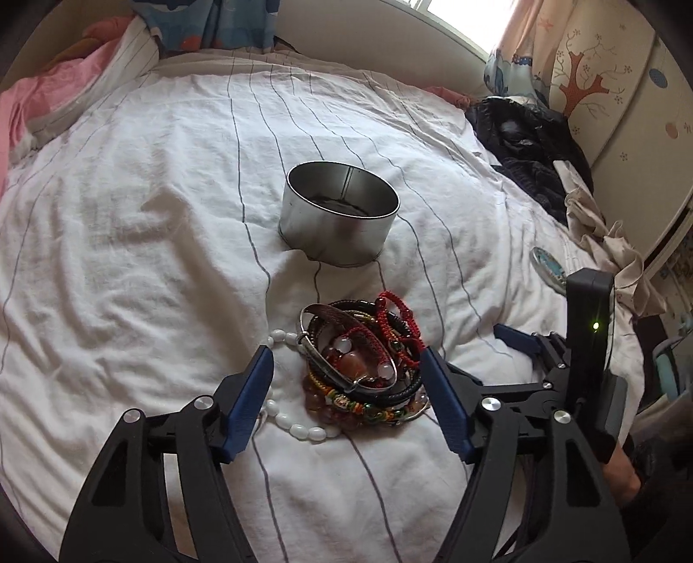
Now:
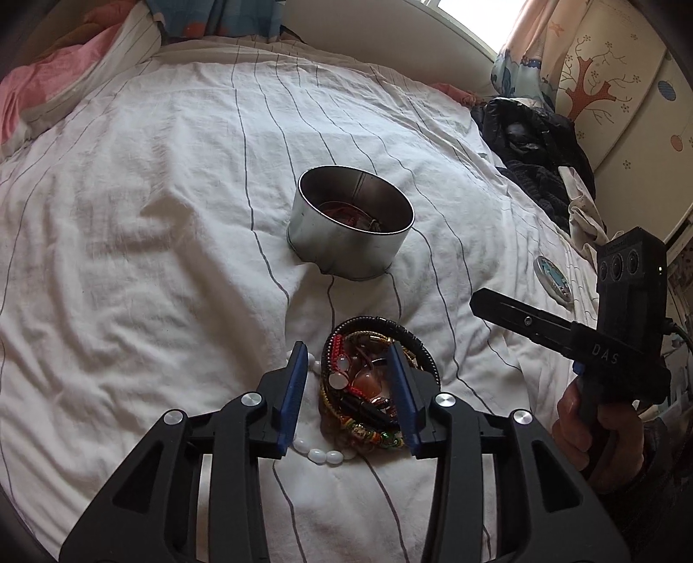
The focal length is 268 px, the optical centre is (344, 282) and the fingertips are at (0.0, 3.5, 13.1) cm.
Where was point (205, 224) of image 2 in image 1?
[197, 215]
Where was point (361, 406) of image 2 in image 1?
[347, 383]
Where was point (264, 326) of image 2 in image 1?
[245, 302]
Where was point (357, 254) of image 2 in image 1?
[344, 241]
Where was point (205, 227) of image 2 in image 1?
[198, 218]
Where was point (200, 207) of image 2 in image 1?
[194, 201]
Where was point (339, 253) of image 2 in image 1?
[327, 240]
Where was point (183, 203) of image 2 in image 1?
[179, 197]
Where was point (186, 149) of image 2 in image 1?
[184, 153]
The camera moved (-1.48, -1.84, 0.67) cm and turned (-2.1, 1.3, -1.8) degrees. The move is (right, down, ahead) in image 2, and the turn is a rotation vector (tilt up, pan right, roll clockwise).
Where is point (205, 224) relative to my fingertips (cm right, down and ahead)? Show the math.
Match in image 1: (197, 215)
Lens distortion: too large to triangulate
Depth by eye ≈ 15.1 cm
Right of the camera ≈ -8.9 cm
Down from the camera ≈ -3.7 cm
Offset = (right, down, depth) - fingertips = (-8.9, -3.7, 15.1) - (0.0, 3.5, 13.1) = (-8.9, -7.2, 2.0) cm
Between the fingers? no
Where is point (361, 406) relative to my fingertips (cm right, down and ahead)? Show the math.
Match in image 1: (347, 383)
Lens distortion: too large to triangulate
Depth by eye ≈ 13.3 cm
Right of the camera ≈ 0.9 cm
Down from the camera ≈ 6.7 cm
Offset = (right, down, depth) - fingertips = (0.9, 6.7, 13.3) - (0.0, 3.5, 13.1) = (0.9, 3.2, 0.2) cm
Between the fingers? no
